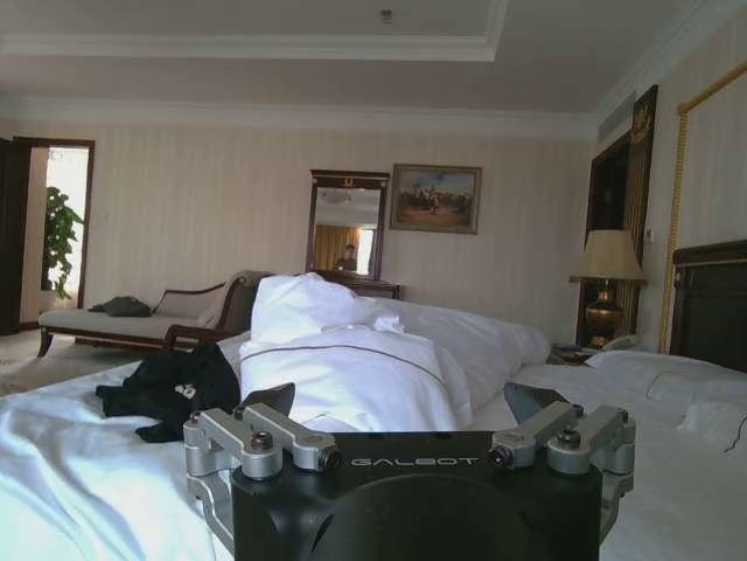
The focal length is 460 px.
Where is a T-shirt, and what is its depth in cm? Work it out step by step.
Position in the image: (170, 392)
Opposite edges: (132, 416), (228, 361)
Apparent size = sqrt((228 - 132)^2 + (416 - 361)^2) = 111 px
Real size: about 23.3 cm
Distance = focal length * real size / apparent size = 460 * 23.3 / 111 = 96.6 cm
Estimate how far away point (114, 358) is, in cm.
405.7
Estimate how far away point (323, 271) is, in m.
4.200
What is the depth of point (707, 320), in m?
2.006
